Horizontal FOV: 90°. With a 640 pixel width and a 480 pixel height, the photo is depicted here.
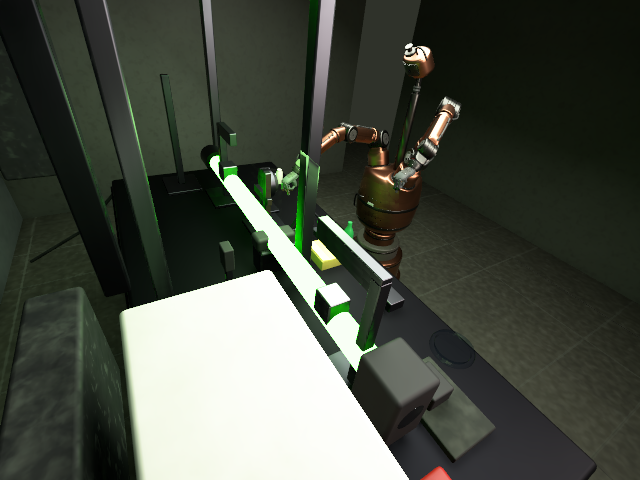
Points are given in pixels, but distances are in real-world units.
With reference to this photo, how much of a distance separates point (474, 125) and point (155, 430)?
4277 millimetres

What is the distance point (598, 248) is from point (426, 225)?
1.571 meters

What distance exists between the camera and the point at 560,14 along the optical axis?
2906 millimetres

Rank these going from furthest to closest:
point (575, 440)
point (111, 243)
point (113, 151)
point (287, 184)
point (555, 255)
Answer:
point (555, 255), point (113, 151), point (575, 440), point (287, 184), point (111, 243)

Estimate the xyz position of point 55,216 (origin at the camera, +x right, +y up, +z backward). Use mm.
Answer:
(-2578, 229, -3142)

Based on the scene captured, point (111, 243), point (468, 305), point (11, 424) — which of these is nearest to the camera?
point (11, 424)

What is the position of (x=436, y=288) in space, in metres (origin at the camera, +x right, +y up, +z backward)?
(1.012, -0.421, -2.800)

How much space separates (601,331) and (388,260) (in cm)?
188.3

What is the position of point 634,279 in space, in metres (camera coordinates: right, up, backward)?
(2.800, -0.352, -2.870)

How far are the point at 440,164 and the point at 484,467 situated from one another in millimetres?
3989

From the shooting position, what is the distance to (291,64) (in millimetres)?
3541

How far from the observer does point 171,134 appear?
2024 millimetres

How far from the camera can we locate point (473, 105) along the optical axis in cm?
379.9

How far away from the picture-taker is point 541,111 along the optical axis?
10.519ft

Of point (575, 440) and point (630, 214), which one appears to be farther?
point (630, 214)

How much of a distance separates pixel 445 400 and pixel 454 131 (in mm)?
3788

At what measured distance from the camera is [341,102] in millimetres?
4109

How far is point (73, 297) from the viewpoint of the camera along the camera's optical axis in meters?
0.846

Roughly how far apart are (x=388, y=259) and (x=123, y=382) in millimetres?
1796

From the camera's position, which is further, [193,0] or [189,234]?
[193,0]

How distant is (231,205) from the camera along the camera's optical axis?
207.8cm

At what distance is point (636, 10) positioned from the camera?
249.7 centimetres

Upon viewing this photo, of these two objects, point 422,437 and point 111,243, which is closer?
point 422,437
